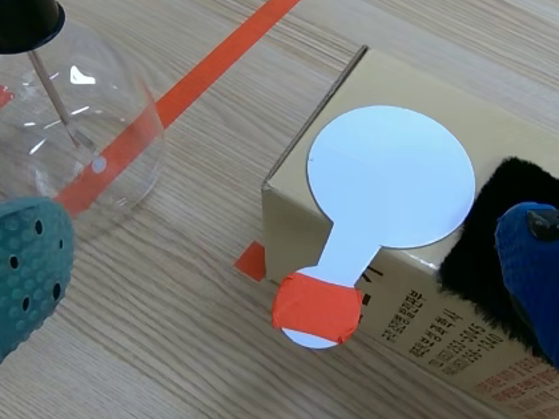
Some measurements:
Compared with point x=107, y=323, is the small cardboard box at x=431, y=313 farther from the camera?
No.
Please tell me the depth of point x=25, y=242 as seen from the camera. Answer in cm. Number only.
9.8
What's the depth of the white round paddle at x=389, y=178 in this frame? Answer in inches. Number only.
8.4
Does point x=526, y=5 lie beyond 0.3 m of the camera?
Yes.
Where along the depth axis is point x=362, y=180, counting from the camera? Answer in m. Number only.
0.213
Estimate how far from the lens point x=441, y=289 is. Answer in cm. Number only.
19.5
